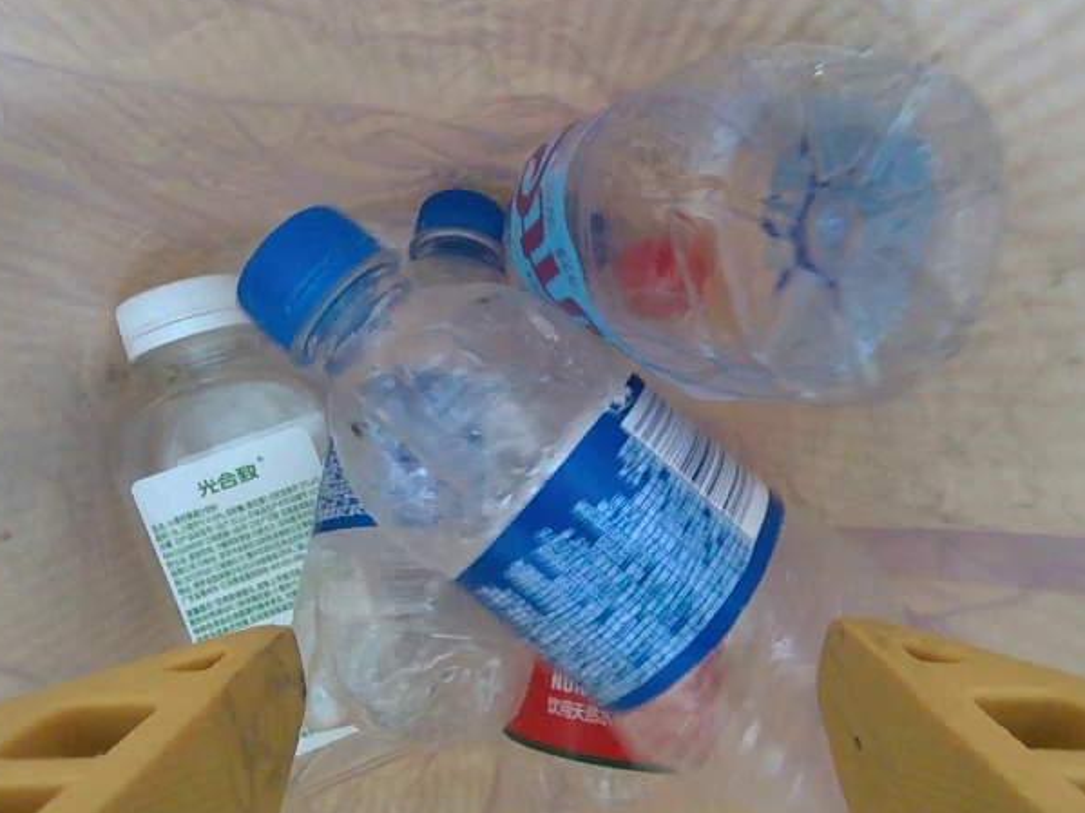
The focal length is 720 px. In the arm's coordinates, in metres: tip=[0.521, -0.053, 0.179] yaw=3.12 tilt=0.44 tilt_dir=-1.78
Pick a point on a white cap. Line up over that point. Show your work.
White cap: pixel (180, 315)
Spot straight below the gripper: (545, 589)
Error right in the picture ≈ -0.099 m
Error up in the picture ≈ 0.059 m
Picture right, in the arm's axes = (cos(yaw), sin(yaw)) = (cos(3.12), sin(3.12)) = (-1.000, 0.022)
Picture up, in the arm's axes = (-sin(yaw), cos(yaw)) = (-0.022, -1.000)
Move = error right × picture right + error up × picture up = -0.099 × (-1.000, 0.022) + 0.059 × (-0.022, -1.000) = (0.098, -0.061) m
Goal = tip + move = (0.521, -0.053) + (0.098, -0.061) = (0.619, -0.114) m
Length of the move = √(0.098² + (-0.061)²) = 0.115 m
Already lined up (within 0.02 m)? 0.115 ≥ 0.02, so no
